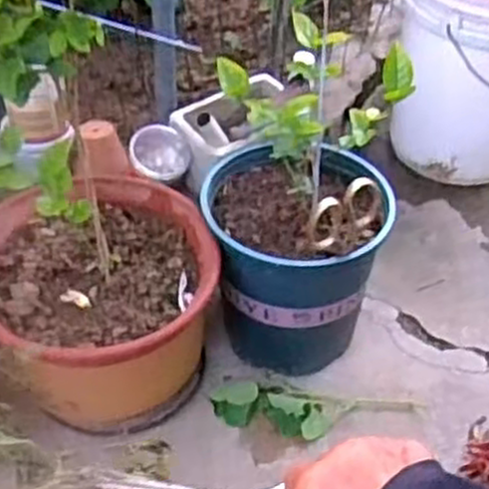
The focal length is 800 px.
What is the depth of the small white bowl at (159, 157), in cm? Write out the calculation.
Edges: (129, 154), (190, 154)
True span ≈ 9.0 cm
Span in the image = 190 - 129 = 61 px
Depth = focal length · true span / span in the image = 800 · 9.0 / 61 = 118.0 cm
